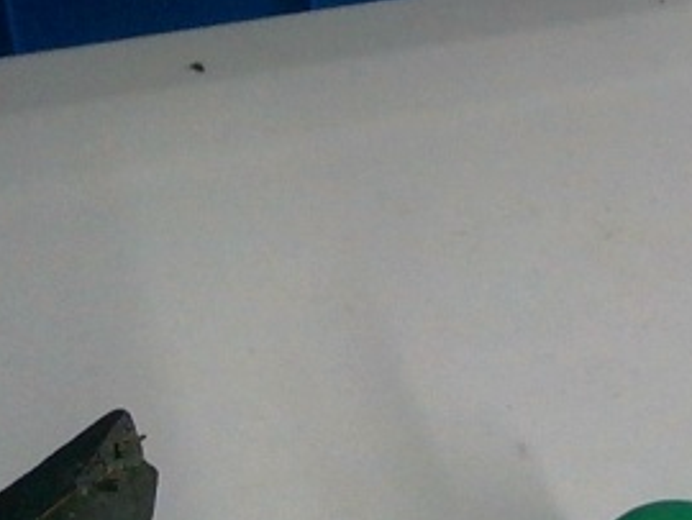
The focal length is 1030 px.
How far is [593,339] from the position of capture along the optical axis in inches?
12.32

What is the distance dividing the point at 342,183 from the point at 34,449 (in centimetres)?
13.2

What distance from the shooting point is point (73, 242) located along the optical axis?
33.8 cm

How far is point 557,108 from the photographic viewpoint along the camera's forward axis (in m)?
0.39

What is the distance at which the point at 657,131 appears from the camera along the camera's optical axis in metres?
0.38

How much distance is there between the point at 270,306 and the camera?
0.32 metres

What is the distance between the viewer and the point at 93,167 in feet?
1.19

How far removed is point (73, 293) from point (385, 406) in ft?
0.33

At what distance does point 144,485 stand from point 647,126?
1.053 feet

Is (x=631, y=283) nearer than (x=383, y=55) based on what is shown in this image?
Yes

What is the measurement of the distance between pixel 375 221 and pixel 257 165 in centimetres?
4.8

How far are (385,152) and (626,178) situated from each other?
8.7 cm

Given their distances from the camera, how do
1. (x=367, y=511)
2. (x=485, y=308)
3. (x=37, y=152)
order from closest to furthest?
(x=367, y=511)
(x=485, y=308)
(x=37, y=152)

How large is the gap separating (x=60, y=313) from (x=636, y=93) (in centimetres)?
23.0

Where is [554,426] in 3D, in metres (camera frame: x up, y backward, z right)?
(-0.047, -0.290, 0.059)

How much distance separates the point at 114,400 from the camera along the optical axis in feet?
0.97

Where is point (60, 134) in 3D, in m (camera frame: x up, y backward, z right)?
(0.044, -0.373, -0.097)

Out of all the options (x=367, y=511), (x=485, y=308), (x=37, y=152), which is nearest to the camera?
(x=367, y=511)

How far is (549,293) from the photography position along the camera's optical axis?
0.33 meters

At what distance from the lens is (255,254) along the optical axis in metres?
0.33

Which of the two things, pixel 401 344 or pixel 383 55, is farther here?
pixel 383 55

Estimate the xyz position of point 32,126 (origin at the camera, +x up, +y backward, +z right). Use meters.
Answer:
(0.047, -0.376, -0.108)
